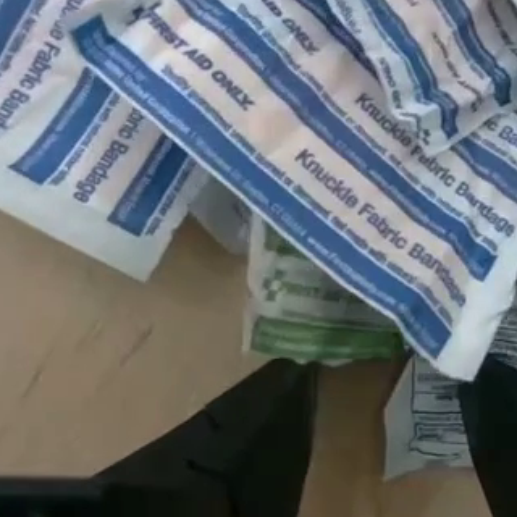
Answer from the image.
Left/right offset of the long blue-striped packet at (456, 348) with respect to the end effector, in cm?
1.1 centimeters to the right
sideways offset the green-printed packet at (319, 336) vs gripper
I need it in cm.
1.2 centimeters to the left
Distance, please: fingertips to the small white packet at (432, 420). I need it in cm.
1.4 centimeters
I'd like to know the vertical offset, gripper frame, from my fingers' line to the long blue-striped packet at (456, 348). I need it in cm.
1.5 centimeters up
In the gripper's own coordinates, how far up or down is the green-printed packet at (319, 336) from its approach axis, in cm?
1.5 centimeters up
